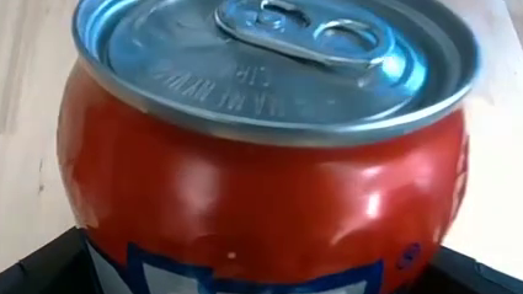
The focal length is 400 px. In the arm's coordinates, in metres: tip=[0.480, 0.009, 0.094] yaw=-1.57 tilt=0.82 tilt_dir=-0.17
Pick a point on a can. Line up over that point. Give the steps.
Can: at (263, 137)
Going straight down, the gripper lands at: (243, 228)
Error right in the picture ≈ -0.013 m (measured in the arm's xy plane; from this camera angle, the point appears right of the landing spot)
Error up in the picture ≈ -0.004 m
Picture right, in the arm's axes = (cos(yaw), sin(yaw)) = (cos(-1.57), sin(-1.57)) = (0.001, -1.000)
Picture up, in the arm's axes = (-sin(yaw), cos(yaw)) = (1.000, 0.001)
Move = error right · picture right + error up · picture up = -0.013 · (0.001, -1.000) + (-0.004) · (1.000, 0.001) = (-0.004, 0.013) m
Goal = tip + move = (0.480, 0.009) + (-0.004, 0.013) = (0.476, 0.022) m
Distance to move = √((-0.004)² + 0.013²) = 0.014 m
Lined up before the move (within 0.02 m)? 0.014 < 0.02, so yes
